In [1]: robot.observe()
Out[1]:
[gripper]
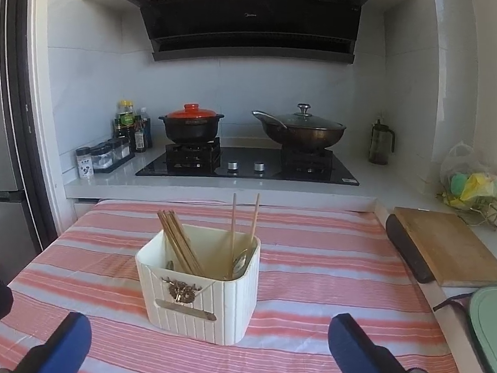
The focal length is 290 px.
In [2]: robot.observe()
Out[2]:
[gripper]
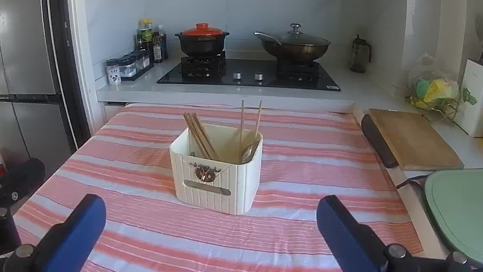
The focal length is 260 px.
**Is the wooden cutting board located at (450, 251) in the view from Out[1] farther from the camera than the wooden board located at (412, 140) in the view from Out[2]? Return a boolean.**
false

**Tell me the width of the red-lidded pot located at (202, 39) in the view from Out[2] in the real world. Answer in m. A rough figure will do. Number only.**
0.21

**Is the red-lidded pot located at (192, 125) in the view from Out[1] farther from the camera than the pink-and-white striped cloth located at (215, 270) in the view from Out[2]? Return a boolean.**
true

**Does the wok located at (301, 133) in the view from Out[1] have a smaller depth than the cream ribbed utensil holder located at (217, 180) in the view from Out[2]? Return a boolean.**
false

